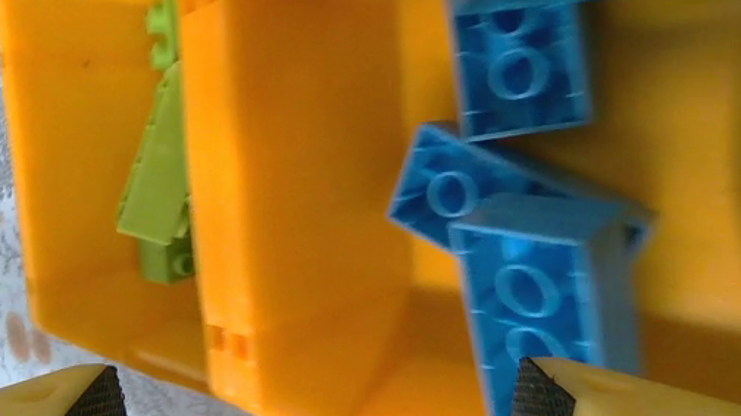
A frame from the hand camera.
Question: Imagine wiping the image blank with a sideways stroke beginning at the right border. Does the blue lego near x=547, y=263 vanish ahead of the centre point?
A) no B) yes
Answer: B

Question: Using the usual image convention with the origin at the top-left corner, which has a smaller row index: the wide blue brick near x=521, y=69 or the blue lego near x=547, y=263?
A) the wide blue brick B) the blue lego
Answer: A

